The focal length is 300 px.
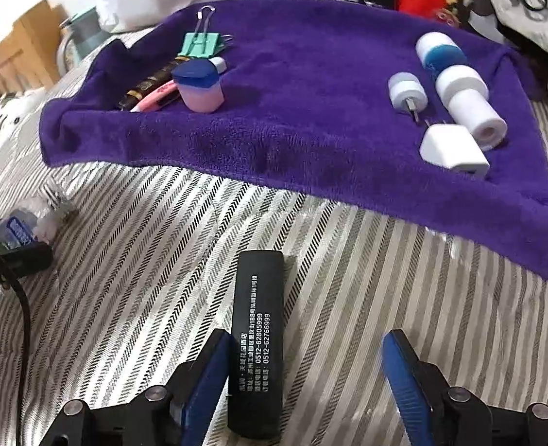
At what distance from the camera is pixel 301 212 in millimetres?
150

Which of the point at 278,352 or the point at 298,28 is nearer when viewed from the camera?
the point at 278,352

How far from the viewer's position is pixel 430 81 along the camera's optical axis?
0.196m

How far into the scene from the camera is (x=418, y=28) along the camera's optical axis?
20.9cm

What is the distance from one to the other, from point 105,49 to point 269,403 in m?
0.289

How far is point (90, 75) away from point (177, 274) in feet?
0.688

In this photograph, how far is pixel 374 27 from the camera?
8.90 inches

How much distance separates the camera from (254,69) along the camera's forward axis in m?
0.221

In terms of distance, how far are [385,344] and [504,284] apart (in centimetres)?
7.5

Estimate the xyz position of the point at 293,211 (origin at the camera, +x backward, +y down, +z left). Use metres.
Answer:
(-0.151, -0.006, -0.010)

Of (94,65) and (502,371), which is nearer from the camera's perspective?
(502,371)

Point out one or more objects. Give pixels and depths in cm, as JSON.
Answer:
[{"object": "black rectangular box", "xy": [257, 341], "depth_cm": 11.2}]

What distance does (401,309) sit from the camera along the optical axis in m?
0.119

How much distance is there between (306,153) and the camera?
131 millimetres

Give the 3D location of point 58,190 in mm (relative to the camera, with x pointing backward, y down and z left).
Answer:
(-170, -28, 153)

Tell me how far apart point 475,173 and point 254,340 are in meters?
0.132

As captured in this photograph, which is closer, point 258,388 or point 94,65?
point 258,388

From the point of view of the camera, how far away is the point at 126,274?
0.474ft
